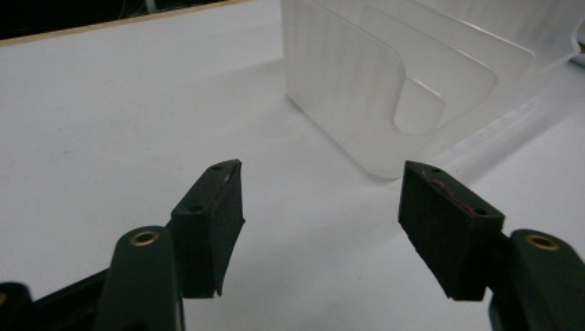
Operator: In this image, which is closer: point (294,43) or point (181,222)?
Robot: Going with point (181,222).
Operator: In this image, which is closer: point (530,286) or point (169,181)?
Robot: Going with point (530,286).
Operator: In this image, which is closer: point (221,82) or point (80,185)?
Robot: Going with point (80,185).
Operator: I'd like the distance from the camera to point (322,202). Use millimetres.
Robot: 195 millimetres from the camera.
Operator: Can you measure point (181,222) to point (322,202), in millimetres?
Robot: I'd say 133 millimetres.
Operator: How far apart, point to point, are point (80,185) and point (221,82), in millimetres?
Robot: They're about 140 millimetres apart.
